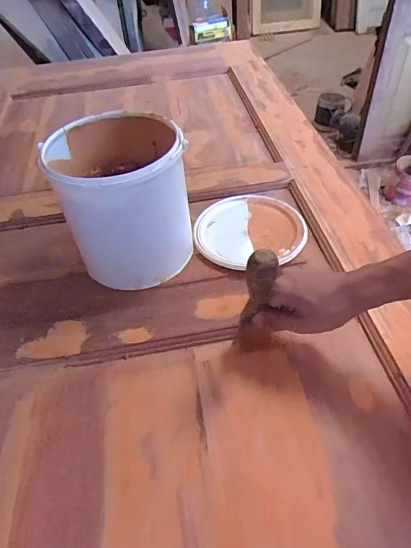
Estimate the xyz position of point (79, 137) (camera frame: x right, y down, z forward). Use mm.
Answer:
(-179, -194, 564)

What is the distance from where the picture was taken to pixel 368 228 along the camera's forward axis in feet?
2.033

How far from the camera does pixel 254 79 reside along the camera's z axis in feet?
3.510

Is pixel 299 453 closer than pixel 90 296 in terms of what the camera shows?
Yes

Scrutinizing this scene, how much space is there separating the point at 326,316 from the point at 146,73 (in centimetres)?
100.9

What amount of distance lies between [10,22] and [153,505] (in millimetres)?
1739

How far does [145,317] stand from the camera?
54.1 cm

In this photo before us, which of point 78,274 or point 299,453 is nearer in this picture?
point 299,453

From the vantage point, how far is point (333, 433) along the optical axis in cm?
43.2

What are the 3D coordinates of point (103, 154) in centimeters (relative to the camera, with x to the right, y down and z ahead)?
(-15.2, -17.9, 59.5)

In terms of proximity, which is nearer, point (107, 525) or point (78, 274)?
point (107, 525)

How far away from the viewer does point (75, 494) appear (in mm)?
409

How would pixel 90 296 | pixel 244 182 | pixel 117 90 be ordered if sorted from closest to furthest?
pixel 90 296, pixel 244 182, pixel 117 90

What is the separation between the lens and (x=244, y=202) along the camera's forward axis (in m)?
0.692

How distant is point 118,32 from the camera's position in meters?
1.611

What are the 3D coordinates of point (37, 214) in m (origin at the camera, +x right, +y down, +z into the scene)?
(-0.311, -0.111, 0.735)

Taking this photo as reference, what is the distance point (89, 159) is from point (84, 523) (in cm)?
46.6

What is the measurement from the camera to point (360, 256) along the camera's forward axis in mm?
590

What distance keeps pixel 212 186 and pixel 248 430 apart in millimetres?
454

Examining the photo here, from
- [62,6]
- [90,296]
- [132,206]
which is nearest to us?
[132,206]

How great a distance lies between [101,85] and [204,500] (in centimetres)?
109.6

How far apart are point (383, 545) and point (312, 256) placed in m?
0.365

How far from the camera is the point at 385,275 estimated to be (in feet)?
1.296
